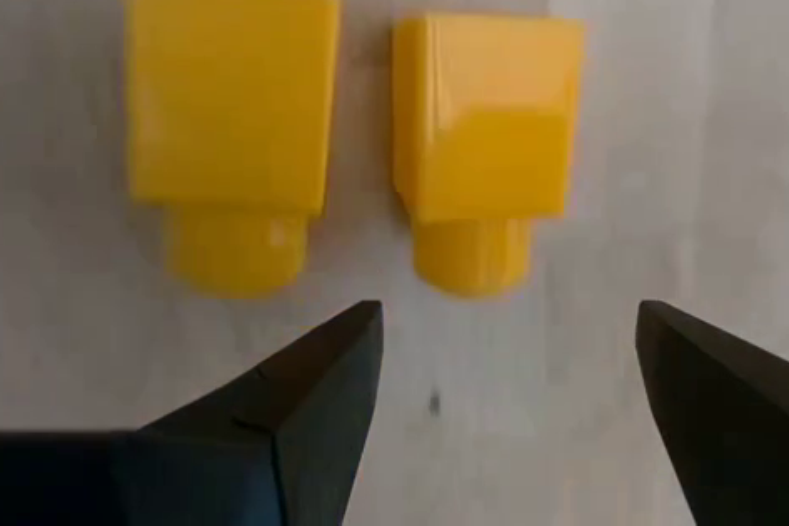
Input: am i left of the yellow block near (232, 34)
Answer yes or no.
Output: no
